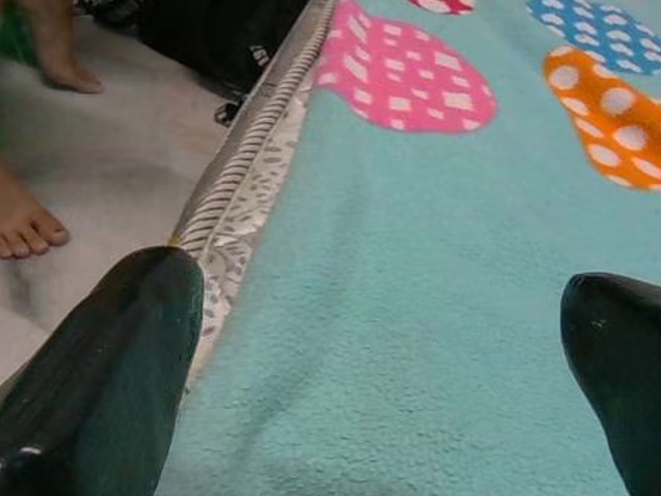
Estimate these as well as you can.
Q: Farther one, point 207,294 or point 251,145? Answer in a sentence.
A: It would be point 251,145.
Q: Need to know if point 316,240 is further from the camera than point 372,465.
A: yep
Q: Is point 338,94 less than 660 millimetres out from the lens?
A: yep
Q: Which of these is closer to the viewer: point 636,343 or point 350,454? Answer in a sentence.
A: Point 636,343 is in front.
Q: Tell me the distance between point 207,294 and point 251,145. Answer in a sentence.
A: I get 98 millimetres.
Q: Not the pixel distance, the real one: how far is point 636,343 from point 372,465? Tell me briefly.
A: Estimated: 104 millimetres.
